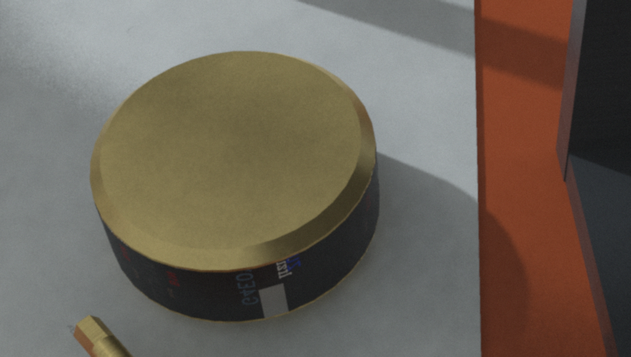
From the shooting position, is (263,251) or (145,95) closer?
(263,251)

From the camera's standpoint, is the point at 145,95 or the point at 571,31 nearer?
the point at 571,31

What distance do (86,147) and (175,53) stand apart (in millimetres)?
51

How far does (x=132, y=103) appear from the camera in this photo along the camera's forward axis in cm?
34.6

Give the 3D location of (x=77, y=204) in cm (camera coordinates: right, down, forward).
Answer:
(-7.7, 0.8, 36.9)

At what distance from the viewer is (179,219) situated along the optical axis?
12.44 inches

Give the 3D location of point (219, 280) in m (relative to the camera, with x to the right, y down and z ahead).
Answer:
(-0.027, 0.028, 0.313)

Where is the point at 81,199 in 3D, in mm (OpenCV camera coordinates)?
(-76, 7, 370)

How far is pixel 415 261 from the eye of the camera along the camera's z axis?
1.125 feet

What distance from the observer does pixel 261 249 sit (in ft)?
1.013

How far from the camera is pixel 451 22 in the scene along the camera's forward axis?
0.407 metres

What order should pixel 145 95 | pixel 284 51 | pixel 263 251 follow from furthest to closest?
pixel 284 51, pixel 145 95, pixel 263 251

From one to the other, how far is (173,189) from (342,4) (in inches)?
4.99

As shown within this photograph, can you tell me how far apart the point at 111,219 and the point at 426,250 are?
0.095 metres

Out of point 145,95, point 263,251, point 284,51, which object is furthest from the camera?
point 284,51

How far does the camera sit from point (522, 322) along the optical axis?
329 mm

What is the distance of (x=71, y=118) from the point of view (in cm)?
39.4

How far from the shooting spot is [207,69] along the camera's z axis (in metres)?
0.353

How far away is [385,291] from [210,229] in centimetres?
5.9

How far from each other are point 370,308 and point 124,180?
0.265 feet

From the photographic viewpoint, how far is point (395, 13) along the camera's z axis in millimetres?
413

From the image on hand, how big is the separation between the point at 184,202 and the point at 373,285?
0.205 ft
